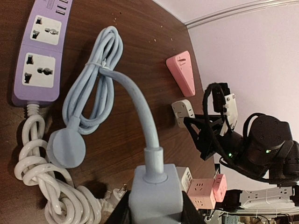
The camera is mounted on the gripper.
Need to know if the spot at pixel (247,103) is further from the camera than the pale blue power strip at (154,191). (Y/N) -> Y
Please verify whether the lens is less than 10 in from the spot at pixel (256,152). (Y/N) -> Y
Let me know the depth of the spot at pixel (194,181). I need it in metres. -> ~0.362 m
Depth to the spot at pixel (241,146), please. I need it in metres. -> ~0.253 m
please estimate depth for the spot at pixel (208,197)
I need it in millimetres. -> ~307 mm
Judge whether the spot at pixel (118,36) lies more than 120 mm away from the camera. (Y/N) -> Y
